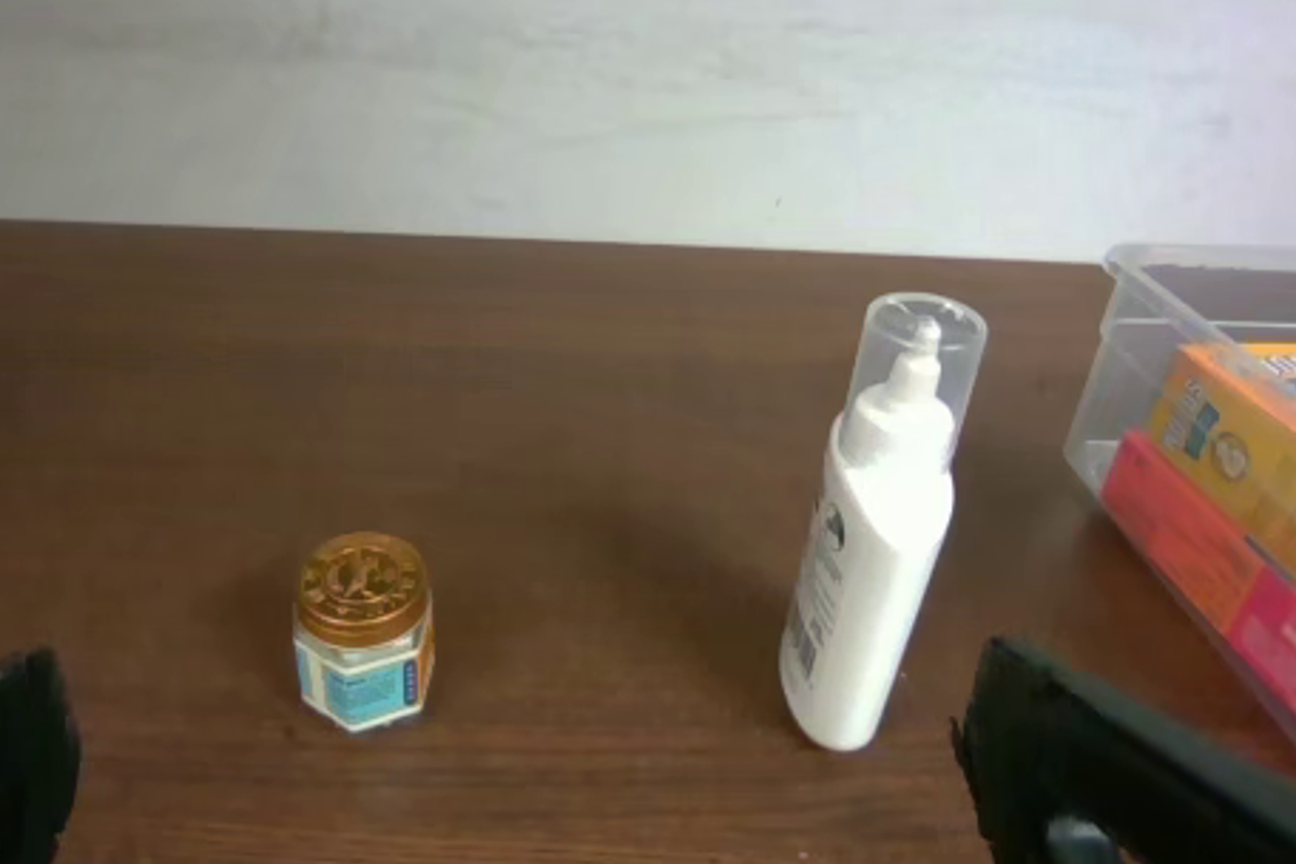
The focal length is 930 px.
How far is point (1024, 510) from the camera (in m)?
0.40
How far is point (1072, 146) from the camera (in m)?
0.59
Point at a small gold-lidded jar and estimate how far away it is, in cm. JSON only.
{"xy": [365, 643], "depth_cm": 26.6}
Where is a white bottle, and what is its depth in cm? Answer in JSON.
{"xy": [888, 493], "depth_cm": 23.9}
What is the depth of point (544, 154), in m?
0.61
